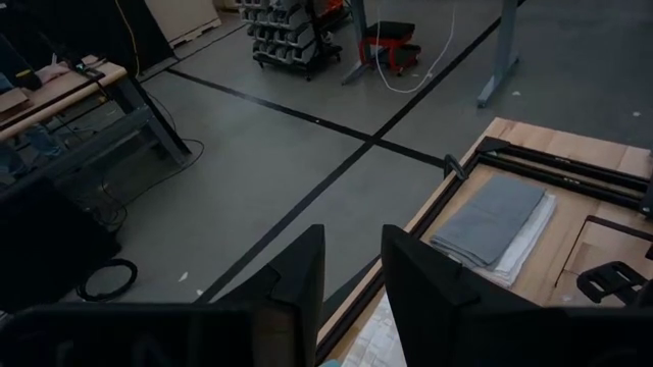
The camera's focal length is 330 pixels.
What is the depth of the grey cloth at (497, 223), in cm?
64.9
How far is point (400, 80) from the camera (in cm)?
300.3
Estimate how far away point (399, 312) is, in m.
0.089
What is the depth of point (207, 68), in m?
4.296
